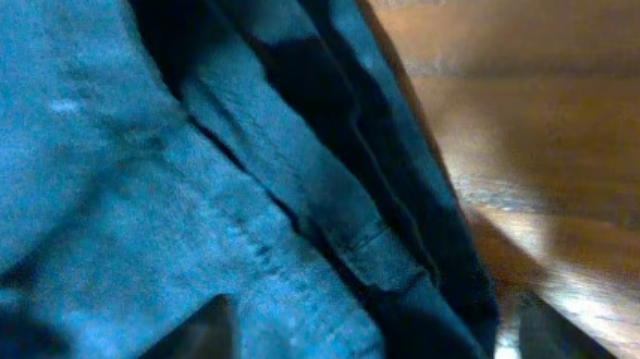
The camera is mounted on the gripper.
The lateral shift required before the jaws line up with the blue garment located at column 144, row 175 is 6.1 cm left.
Along the tool axis, the blue garment located at column 144, row 175 sits beyond the tool tip by 4.3 cm.
The TCP, moving up or down in the tool frame to center on the blue garment located at column 144, row 175, needs to go 1.2 cm up.
